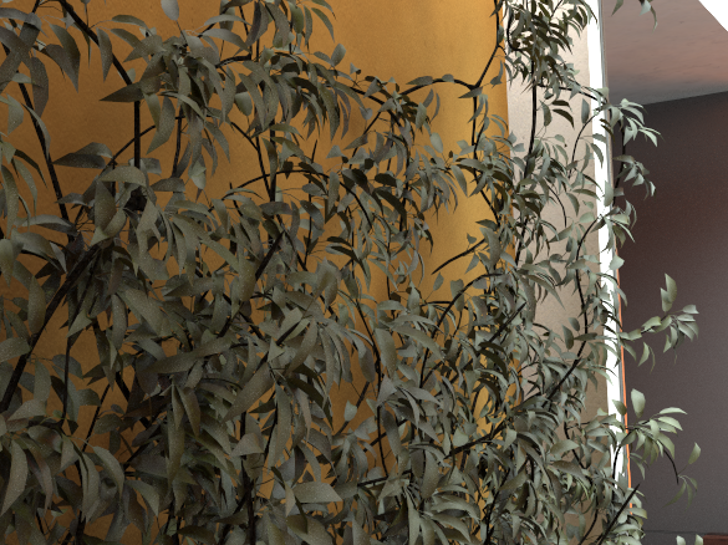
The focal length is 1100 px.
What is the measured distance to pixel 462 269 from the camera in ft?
9.62

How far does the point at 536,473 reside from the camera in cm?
265

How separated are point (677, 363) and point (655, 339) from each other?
0.60 ft

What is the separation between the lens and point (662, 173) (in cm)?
628

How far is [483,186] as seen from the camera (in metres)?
2.36

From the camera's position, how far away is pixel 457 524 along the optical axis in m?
1.56

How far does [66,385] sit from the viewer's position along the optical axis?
4.12ft

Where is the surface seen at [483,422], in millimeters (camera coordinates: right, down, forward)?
(321, 404, 2977)

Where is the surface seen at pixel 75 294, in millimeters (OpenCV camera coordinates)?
(-370, 28, 1397)

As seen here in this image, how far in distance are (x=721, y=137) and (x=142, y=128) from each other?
4.89 m

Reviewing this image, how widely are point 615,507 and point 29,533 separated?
1.87m

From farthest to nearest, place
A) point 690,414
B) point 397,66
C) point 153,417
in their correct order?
1. point 690,414
2. point 397,66
3. point 153,417

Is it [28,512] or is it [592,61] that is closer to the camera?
[28,512]

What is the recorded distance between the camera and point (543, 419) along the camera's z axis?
261 cm

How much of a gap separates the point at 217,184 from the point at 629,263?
15.3 ft

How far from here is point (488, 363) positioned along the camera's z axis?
292cm

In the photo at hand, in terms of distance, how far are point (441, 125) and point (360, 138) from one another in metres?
1.05

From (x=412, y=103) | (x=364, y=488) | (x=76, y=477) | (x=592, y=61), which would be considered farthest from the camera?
(x=592, y=61)

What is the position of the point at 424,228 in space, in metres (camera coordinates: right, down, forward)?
(0.11, -0.08, 2.07)

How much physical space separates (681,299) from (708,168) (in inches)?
28.6

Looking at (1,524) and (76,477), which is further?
(76,477)

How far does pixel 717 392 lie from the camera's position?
19.9 feet
